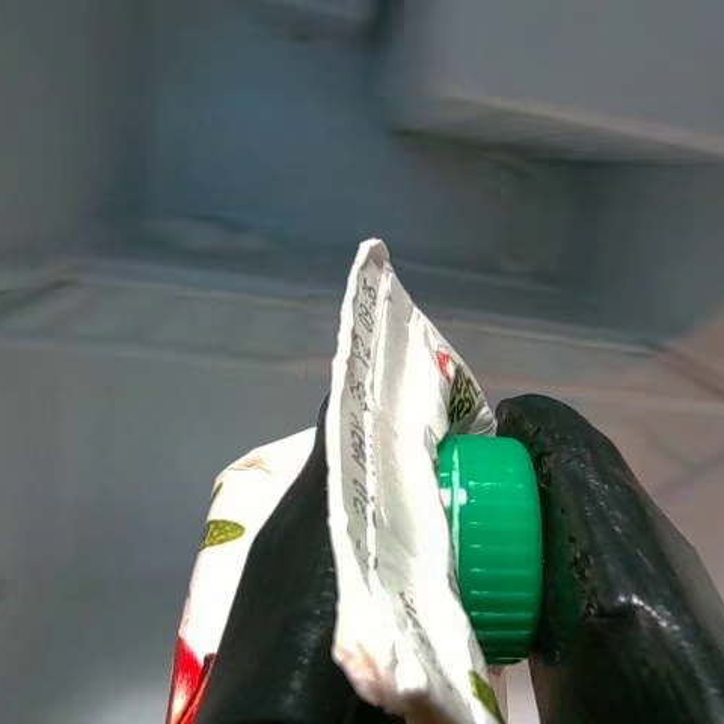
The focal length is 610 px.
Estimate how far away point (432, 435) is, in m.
0.078
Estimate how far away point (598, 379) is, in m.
0.330
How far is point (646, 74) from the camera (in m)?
0.214
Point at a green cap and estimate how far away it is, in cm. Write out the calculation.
Pixel: (486, 475)
Opposite edges: (478, 436), (521, 658)
Size in pixels = sqrt((521 - 478)^2 + (658 - 436)^2) = 226 px
Real size: about 2.6 cm
Distance = focal length * real size / size in pixels = 610 * 2.6 / 226 = 7.0 cm
